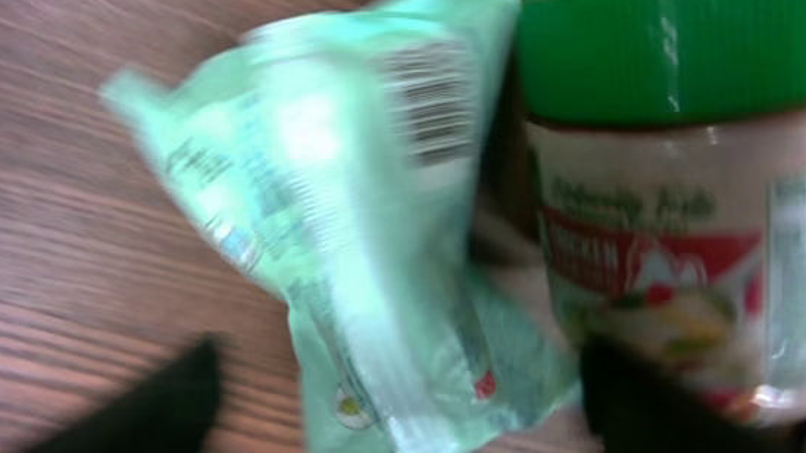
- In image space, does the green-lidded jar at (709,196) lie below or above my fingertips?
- The green-lidded jar at (709,196) appears above the fingertips in the image.
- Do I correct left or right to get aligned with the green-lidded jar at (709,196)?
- My answer: right.
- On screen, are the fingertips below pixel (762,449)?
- No.
